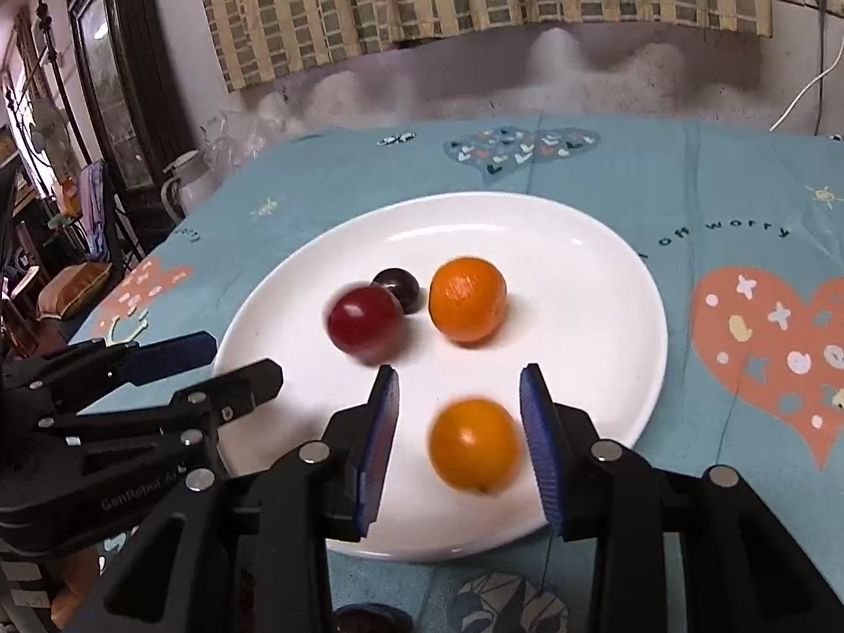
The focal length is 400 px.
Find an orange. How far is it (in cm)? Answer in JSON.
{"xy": [469, 288], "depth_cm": 20.5}
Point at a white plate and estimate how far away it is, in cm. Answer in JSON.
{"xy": [585, 306], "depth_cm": 22.3}
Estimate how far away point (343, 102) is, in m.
1.046
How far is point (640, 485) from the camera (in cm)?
6.5
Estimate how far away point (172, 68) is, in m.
1.087
